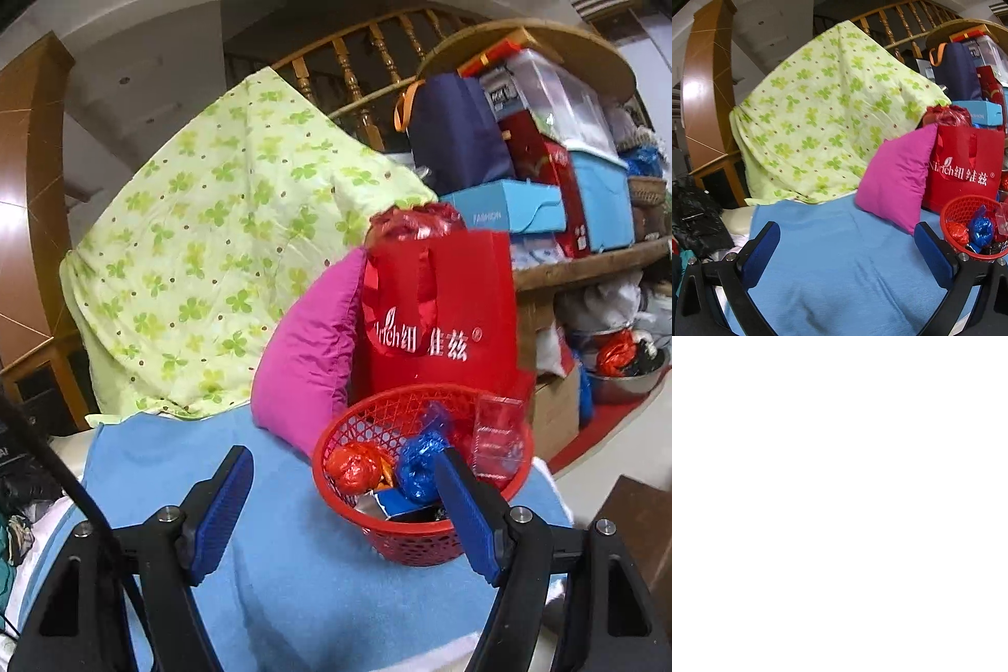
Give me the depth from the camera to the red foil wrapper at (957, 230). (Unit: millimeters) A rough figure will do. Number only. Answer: 263
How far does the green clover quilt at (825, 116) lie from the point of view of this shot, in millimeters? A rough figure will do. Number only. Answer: 1120
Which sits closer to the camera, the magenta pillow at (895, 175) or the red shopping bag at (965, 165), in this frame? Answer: red shopping bag
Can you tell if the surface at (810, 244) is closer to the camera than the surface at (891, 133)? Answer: Yes
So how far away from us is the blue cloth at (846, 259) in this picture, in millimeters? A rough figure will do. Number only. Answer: 448
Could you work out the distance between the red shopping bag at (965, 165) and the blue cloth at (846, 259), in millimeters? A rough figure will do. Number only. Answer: 489
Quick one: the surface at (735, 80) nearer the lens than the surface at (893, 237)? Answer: No
